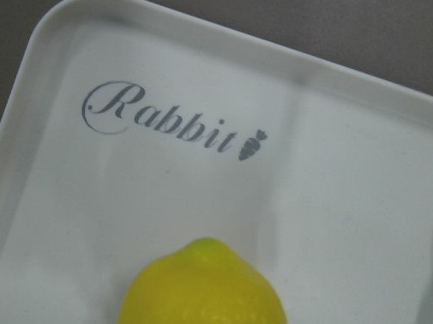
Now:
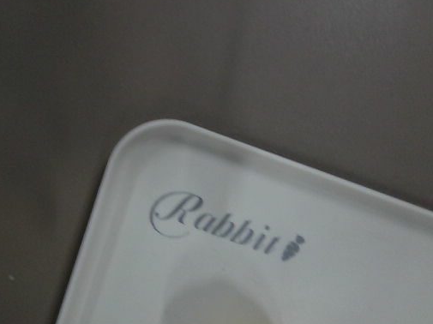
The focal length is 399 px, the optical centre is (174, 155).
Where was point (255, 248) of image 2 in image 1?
[206, 145]
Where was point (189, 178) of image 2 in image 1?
[129, 64]
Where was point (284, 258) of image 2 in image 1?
[241, 157]
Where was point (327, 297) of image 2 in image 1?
[294, 204]
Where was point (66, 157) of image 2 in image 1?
out of view
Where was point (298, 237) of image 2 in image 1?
[259, 133]
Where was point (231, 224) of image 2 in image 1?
[179, 118]
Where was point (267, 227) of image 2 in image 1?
[221, 121]
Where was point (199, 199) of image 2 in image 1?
[141, 89]
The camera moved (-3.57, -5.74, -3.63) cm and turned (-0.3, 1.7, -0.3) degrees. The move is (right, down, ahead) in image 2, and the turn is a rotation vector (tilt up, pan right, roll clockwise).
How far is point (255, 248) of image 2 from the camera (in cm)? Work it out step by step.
In image 1: (206, 145)
Lens distortion: small
With the camera's turn undone = (206, 145) rotated by (0.3, -1.7, 0.3) degrees = (194, 143)
Parallax in y = 143 - 248 = -105 px
Pixels from centre = 143 - 155 = -12 px
Depth = (focal length * move down - pixels from centre * move ahead) / parallax = (399 * (-5.74) - (-12) * (-3.63)) / (-105) = (-2290.26 - 43.56) / (-105) = -2333.82 / (-105) = 22.2 cm
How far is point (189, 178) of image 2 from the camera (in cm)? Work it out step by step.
In image 1: (129, 64)
Lens distortion: small
With the camera's turn undone = (129, 64) rotated by (0.3, -1.7, 0.3) degrees = (117, 61)
Parallax in y = 61 - 178 = -117 px
Pixels from centre = 61 - 155 = -94 px
Depth = (focal length * move down - pixels from centre * move ahead) / parallax = (399 * (-5.74) - (-94) * (-3.63)) / (-117) = (-2290.26 - 341.22) / (-117) = -2631.48 / (-117) = 22.5 cm
